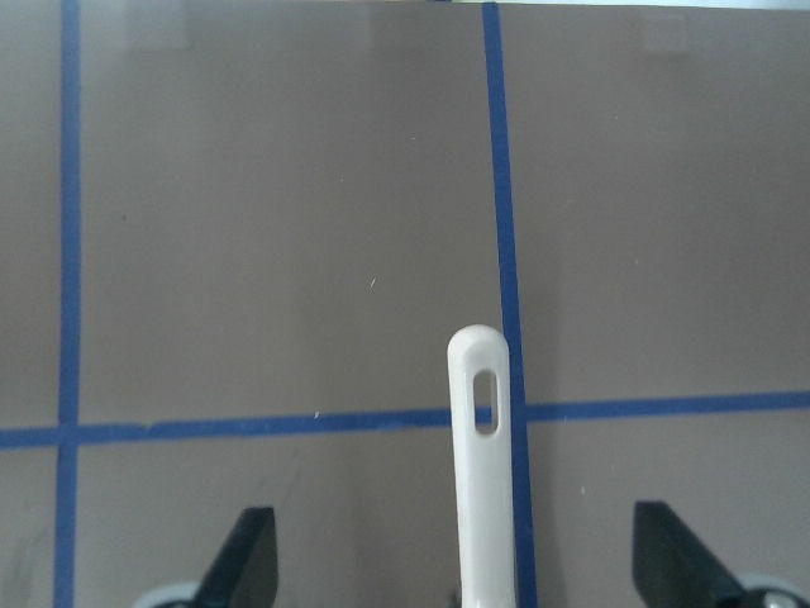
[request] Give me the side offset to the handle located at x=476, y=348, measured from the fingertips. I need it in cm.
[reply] 2.4 cm to the right.
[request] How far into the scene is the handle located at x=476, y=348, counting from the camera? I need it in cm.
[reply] 32.1 cm.
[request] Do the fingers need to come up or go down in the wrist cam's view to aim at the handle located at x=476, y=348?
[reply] Up.
